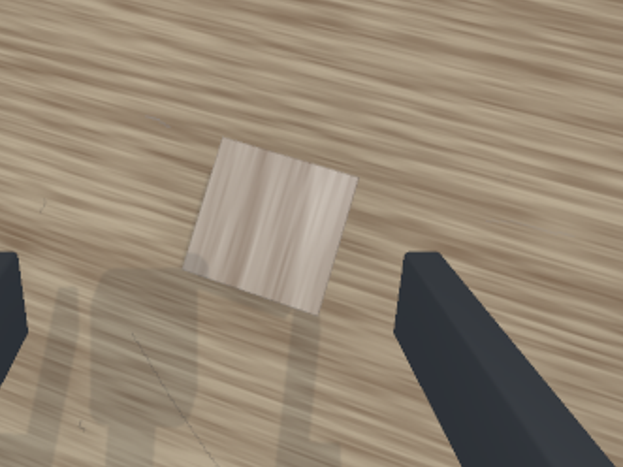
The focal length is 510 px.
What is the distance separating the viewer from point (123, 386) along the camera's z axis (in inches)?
6.95

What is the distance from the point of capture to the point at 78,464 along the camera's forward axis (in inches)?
7.02

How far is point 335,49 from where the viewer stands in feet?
0.557

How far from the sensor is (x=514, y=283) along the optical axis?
180mm

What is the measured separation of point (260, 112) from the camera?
0.170 metres

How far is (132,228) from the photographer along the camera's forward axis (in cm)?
17.2

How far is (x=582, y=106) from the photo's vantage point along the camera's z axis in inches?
6.94
